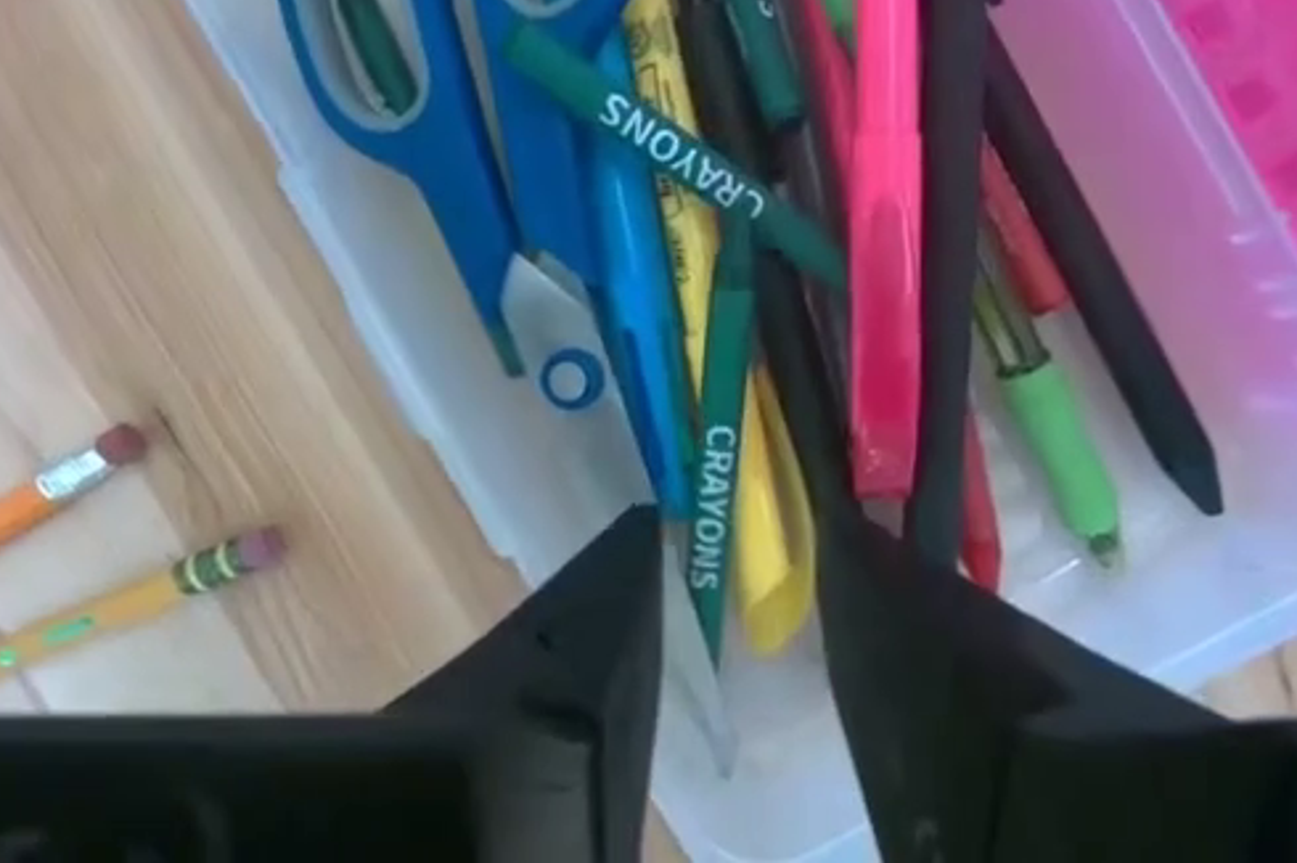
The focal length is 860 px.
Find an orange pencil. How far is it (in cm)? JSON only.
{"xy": [64, 480], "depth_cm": 17.5}
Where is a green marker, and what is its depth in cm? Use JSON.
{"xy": [1036, 385], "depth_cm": 15.7}
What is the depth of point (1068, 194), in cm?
15.6
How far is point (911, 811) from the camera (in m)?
0.075
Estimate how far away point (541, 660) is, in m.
0.065
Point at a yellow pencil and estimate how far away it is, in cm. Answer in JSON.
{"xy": [247, 554], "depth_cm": 17.6}
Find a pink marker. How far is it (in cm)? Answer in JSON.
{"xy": [888, 483], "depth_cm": 15.3}
